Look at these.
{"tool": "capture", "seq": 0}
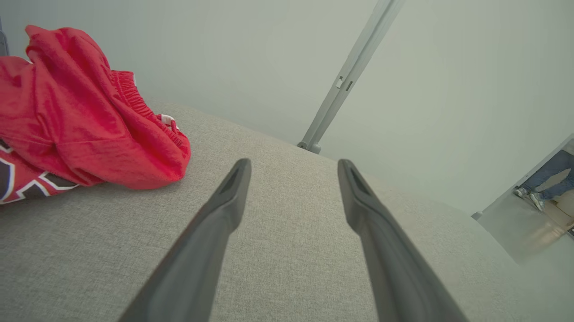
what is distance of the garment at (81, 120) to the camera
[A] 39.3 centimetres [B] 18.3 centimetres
B
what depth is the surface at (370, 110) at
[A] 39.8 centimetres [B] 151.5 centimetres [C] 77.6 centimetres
C
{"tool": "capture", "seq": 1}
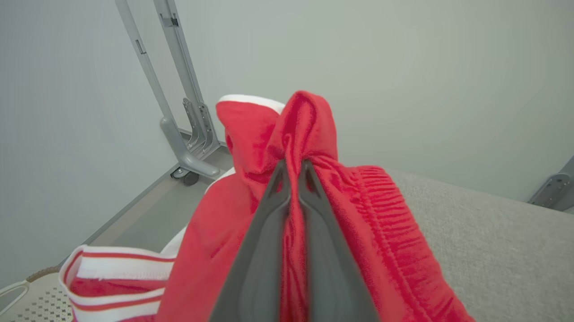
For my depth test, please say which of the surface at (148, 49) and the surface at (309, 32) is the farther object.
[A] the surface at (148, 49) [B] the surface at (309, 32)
A
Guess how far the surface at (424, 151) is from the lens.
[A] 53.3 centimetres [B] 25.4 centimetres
A
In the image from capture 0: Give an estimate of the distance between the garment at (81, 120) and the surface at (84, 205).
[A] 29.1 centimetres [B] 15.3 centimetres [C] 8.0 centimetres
C
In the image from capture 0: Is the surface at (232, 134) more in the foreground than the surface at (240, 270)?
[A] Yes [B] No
B
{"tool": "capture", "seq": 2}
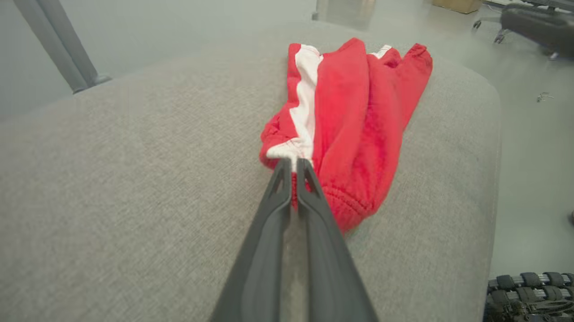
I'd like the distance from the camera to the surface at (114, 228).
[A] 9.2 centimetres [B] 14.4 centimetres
B
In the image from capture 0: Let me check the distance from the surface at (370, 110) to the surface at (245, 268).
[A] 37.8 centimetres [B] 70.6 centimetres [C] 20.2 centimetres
B
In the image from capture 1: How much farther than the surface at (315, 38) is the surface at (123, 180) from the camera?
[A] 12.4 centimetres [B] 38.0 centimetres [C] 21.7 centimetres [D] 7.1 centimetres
A
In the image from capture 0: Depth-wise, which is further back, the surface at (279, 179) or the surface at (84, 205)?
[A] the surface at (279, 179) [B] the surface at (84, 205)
A
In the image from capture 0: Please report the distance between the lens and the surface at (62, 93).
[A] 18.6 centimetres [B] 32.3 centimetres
A
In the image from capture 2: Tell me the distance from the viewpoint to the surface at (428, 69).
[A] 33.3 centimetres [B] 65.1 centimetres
A
